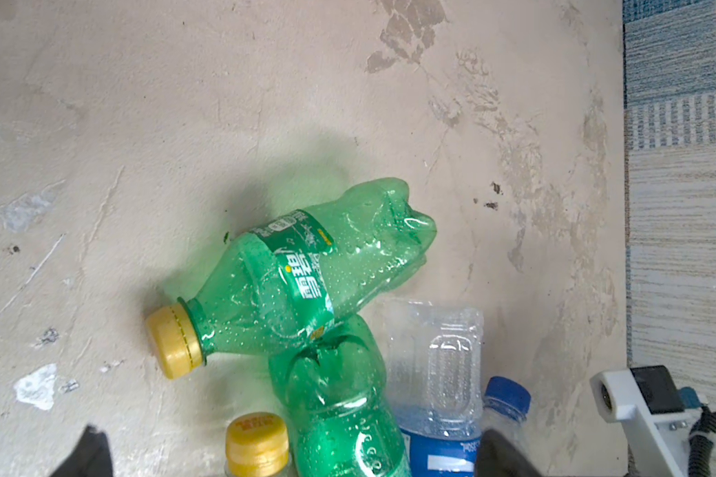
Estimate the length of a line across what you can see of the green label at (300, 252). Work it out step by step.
Physical span ~ 5.1 cm
Edge pixels: (281, 216), (333, 313)
Span in the image = sqrt((333 - 281)**2 + (313 - 216)**2) = 110 px
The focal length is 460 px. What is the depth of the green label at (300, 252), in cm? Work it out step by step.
Distance from the camera = focal length * physical span / span in the image = 460 * 5.1 / 110 = 21.3 cm
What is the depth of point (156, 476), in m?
0.224
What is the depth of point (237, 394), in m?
0.253
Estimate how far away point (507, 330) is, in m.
0.437
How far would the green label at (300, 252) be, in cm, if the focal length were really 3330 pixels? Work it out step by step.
Distance from the camera = focal length * physical span / span in the image = 3330 * 5.1 / 110 = 154.4 cm
